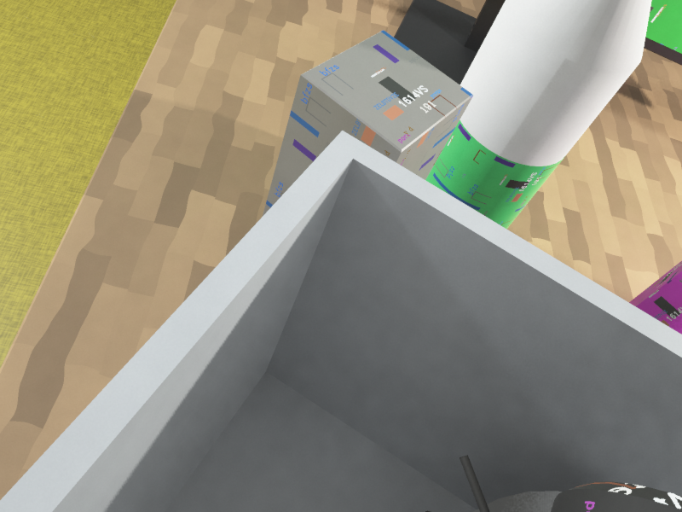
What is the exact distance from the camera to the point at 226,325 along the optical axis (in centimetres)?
21.4

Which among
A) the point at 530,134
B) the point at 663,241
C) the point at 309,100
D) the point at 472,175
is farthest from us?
the point at 663,241

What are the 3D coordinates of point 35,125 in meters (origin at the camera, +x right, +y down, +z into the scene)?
(-0.676, -0.287, 1.318)

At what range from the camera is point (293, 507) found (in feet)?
1.234

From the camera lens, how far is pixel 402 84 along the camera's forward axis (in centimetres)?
31.5

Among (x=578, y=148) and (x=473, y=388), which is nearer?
(x=473, y=388)

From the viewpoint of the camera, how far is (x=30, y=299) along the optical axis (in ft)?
3.565

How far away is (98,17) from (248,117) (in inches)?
49.43

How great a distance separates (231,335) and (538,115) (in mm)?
238

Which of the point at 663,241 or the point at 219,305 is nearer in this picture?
the point at 219,305

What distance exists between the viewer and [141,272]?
1.463 feet

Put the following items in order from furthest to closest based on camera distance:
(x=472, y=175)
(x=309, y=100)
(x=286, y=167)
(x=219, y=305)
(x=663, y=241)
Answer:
(x=663, y=241)
(x=472, y=175)
(x=286, y=167)
(x=309, y=100)
(x=219, y=305)

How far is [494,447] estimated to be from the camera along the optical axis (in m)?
0.348

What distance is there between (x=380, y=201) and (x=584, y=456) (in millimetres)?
176

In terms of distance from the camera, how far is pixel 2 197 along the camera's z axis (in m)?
1.192

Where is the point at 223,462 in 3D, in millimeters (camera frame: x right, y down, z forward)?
(-75, 131, 380)

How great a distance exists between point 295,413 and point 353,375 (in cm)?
6.6

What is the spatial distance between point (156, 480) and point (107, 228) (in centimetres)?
24.9

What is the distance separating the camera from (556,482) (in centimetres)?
34.1

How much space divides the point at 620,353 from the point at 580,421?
58mm

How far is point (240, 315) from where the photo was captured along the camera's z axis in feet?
0.745

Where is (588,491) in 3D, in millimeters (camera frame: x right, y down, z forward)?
(81, 77, 194)
